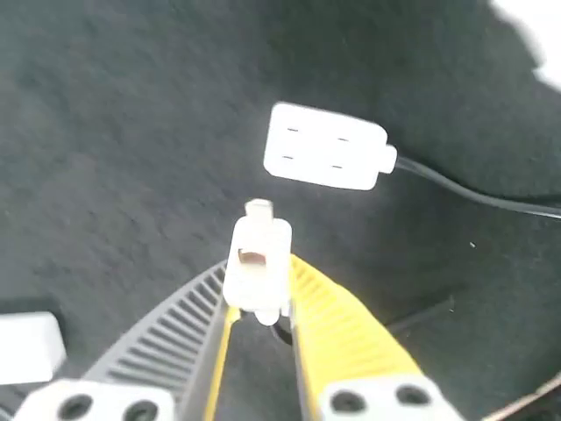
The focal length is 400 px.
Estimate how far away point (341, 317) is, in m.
0.098
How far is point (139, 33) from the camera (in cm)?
17.6
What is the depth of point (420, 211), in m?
0.197
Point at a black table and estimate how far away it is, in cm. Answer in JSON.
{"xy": [122, 131], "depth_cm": 18.9}
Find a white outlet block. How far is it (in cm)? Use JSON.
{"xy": [324, 159], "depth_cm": 17.2}
